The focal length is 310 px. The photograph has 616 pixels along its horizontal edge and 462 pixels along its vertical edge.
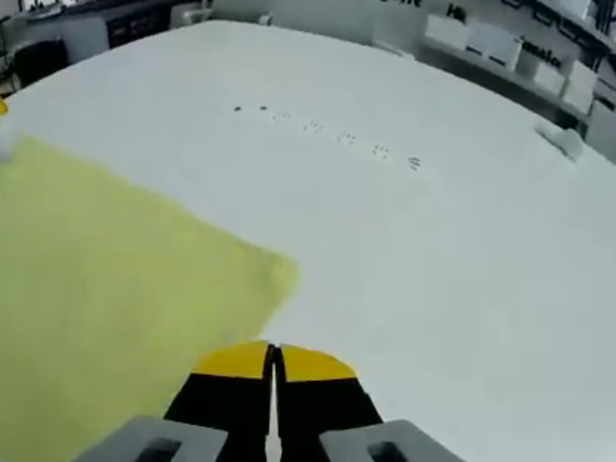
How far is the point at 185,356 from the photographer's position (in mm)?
156

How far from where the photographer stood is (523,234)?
287 millimetres

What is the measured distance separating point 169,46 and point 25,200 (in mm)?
545

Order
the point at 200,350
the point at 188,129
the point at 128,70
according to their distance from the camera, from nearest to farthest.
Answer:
the point at 200,350
the point at 188,129
the point at 128,70

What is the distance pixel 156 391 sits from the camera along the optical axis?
13.9 centimetres

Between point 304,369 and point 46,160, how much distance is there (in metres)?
0.342

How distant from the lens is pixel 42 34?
4.738ft

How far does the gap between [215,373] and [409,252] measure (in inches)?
7.72

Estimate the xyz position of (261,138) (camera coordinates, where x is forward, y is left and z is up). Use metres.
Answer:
(0.328, 0.050, 0.101)

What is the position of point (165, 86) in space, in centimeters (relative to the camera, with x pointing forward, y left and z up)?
(40.3, 21.4, 21.9)

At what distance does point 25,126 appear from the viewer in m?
0.289

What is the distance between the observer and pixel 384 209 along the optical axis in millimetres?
278

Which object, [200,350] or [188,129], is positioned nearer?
[200,350]

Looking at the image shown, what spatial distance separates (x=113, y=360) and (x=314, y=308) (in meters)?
0.129

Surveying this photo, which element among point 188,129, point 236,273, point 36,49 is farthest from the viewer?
point 36,49

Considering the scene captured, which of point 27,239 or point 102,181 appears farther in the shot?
point 102,181

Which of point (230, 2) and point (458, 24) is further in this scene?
point (230, 2)

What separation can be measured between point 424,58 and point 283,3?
4.429 feet

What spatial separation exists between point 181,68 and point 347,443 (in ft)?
1.875

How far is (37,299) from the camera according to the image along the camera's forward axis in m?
0.151

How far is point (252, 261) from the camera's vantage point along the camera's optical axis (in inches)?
8.45

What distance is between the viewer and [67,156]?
0.258 meters

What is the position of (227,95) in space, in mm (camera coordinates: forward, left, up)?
(398, 110, 189)
